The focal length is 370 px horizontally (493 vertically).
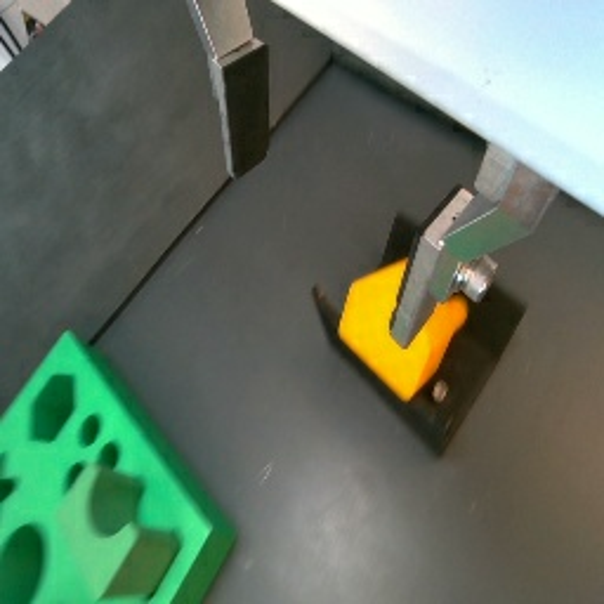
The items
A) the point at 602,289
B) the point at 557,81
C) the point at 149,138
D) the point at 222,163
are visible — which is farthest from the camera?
the point at 222,163

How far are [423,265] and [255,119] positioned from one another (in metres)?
0.090

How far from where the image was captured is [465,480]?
0.911ft

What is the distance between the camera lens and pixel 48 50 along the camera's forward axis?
38.2cm

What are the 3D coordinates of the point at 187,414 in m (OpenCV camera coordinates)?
(-0.105, 0.080, 0.360)

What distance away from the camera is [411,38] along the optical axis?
0.072 metres

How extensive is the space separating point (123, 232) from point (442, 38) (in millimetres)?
417

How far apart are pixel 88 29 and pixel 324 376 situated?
14.57 inches

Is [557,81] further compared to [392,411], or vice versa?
[392,411]

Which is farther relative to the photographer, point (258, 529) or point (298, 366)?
point (298, 366)

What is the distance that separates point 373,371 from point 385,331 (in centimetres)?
5.3

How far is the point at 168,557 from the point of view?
26.0 cm

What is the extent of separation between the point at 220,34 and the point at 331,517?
262mm

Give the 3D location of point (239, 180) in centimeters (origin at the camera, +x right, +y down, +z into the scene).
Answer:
(-6.9, -11.5, 45.7)

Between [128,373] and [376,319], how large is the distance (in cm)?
28.1

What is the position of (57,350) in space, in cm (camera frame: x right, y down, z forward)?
(-23.8, 3.5, 36.8)

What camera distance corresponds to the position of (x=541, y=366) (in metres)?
0.292

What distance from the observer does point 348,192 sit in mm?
406

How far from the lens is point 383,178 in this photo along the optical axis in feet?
1.314

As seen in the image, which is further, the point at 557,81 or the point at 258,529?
the point at 258,529

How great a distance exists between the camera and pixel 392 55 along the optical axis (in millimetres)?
76

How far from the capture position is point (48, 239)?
39.6 cm

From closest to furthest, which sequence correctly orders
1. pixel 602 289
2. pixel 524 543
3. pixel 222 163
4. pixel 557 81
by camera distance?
pixel 557 81
pixel 524 543
pixel 602 289
pixel 222 163
